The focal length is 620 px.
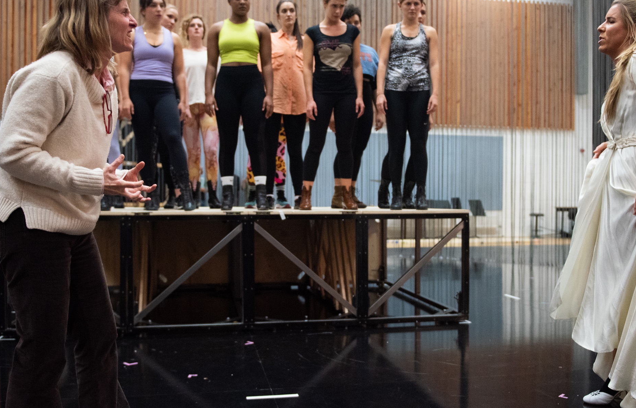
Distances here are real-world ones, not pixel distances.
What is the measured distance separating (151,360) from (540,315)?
2729mm

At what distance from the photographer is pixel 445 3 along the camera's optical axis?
24.1 feet

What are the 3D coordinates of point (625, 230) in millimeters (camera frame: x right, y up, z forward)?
(1177, -100, 2361)

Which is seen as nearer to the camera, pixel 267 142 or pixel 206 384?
pixel 206 384

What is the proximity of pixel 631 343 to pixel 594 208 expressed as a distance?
0.56 m

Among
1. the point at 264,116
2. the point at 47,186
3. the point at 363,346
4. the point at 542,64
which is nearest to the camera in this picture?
the point at 47,186

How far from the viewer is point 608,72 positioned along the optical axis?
20.6 feet

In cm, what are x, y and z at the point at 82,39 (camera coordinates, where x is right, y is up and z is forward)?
(-61, 43, 162)

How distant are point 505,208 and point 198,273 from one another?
13.7 ft

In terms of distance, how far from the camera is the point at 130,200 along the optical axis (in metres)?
5.69

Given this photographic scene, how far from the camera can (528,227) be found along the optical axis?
309 inches

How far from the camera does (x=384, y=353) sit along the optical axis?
11.2 ft

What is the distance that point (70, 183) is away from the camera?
1.52 meters

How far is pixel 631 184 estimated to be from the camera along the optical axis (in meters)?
2.36

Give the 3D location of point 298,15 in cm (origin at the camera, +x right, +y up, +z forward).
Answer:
(-23, 231, 762)

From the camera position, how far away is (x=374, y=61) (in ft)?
16.7

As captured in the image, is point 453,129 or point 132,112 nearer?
point 132,112

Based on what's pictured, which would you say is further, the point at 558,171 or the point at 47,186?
the point at 558,171

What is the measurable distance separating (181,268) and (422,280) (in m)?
2.37

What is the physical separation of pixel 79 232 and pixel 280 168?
355 cm

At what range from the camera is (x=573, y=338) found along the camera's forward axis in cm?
249

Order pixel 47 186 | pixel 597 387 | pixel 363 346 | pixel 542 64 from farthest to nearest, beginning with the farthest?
pixel 542 64
pixel 363 346
pixel 597 387
pixel 47 186

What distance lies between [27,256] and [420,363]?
2189mm
